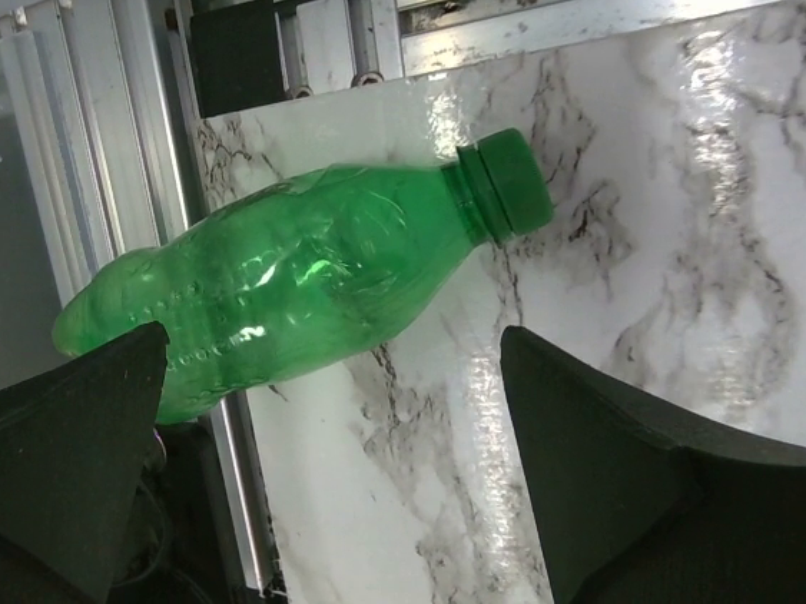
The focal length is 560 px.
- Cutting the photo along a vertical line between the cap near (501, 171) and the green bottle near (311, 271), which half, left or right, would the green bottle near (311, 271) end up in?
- Left
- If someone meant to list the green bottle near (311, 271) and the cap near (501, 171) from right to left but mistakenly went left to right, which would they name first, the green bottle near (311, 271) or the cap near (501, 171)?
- The green bottle
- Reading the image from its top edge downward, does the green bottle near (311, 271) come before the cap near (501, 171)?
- No
